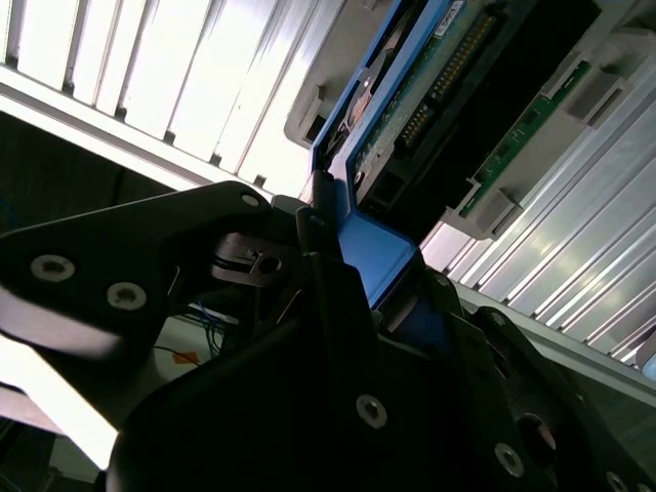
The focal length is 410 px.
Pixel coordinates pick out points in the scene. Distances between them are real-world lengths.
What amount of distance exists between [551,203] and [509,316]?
0.435ft

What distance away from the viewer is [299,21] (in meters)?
0.283

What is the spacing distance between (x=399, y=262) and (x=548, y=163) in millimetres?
263

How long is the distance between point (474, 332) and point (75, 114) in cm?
34.2

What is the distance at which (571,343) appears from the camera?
1.477 feet

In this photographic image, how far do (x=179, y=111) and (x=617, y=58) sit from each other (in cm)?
32.7

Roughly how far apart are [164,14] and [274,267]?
0.256 m

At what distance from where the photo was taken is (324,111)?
30.4 cm

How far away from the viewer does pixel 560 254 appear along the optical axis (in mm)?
386

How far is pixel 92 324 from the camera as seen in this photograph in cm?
6.3

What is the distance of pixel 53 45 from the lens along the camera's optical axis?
11.43 inches

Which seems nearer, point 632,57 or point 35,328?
point 35,328

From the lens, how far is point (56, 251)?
0.232ft

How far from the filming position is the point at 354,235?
5.17 inches

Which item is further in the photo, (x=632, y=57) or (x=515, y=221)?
(x=515, y=221)

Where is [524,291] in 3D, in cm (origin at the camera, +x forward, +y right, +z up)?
(41.0, 20.0, -4.8)

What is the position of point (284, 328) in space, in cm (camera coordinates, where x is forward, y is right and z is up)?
(8.4, -0.9, -1.7)

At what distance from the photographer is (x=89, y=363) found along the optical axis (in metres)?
0.067

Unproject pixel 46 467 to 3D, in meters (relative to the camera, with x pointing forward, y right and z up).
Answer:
(1.764, -1.232, -0.984)

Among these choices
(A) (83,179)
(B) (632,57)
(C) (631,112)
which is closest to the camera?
(B) (632,57)

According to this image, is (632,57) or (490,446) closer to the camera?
(490,446)

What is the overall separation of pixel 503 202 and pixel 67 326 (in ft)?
1.082

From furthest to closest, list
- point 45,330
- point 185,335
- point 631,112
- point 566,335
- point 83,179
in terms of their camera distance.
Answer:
point 185,335
point 83,179
point 566,335
point 631,112
point 45,330
